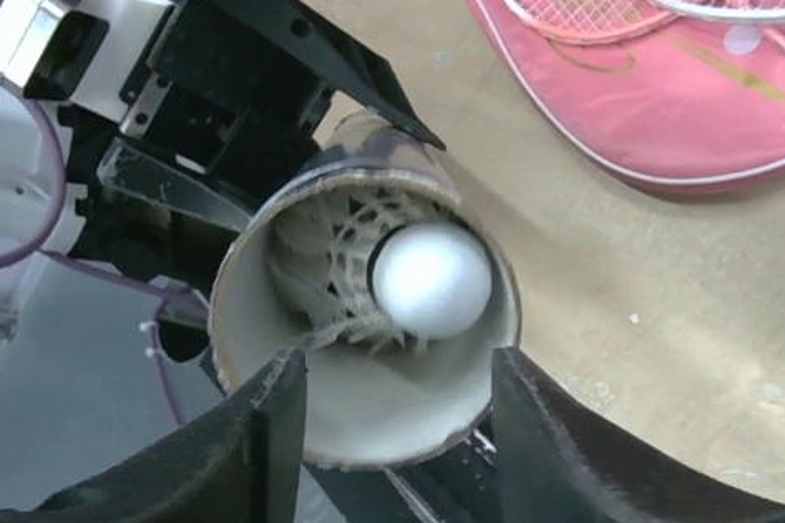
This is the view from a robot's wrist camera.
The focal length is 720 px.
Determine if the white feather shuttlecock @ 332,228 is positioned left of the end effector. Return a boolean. true
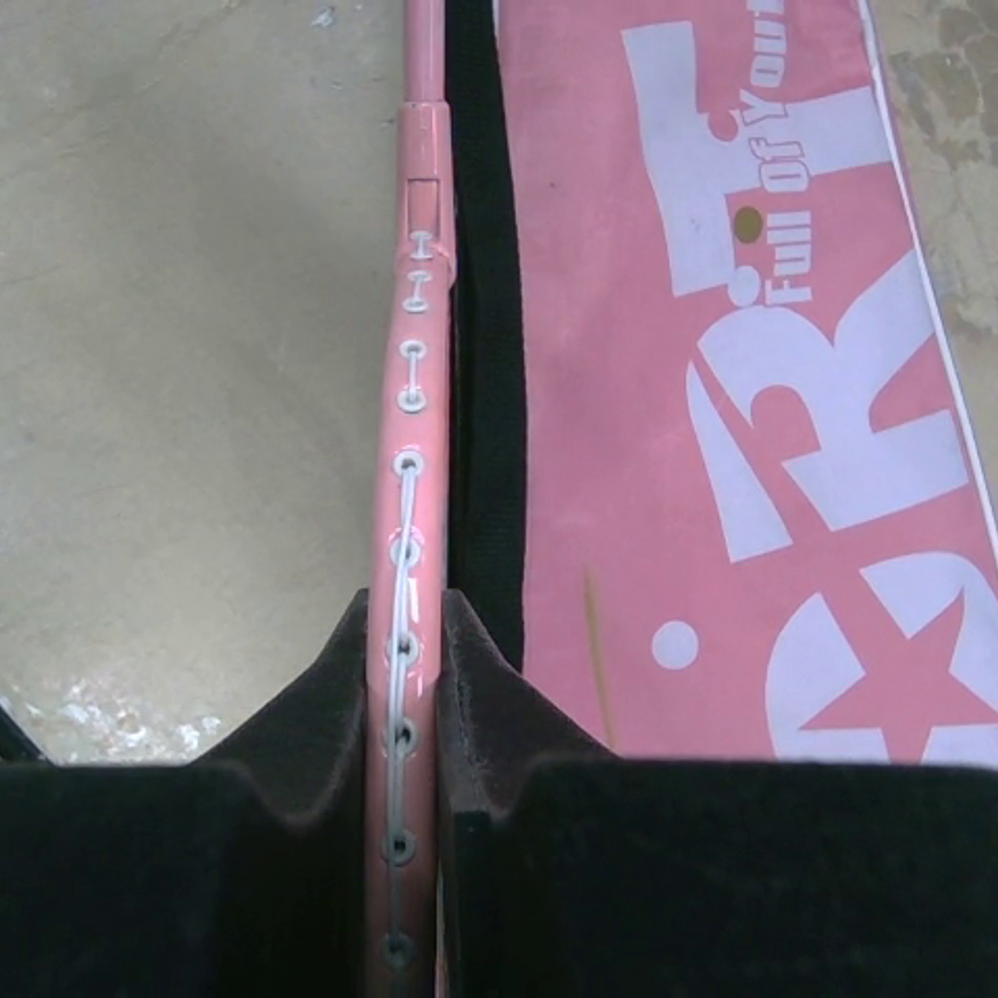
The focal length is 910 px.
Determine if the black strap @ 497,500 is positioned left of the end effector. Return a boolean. false
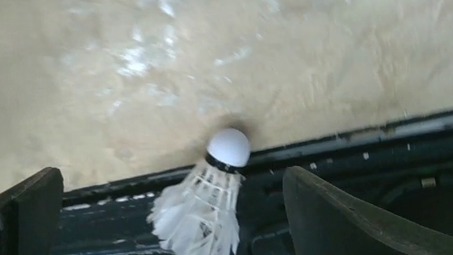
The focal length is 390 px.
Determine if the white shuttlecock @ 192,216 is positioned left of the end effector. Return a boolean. false
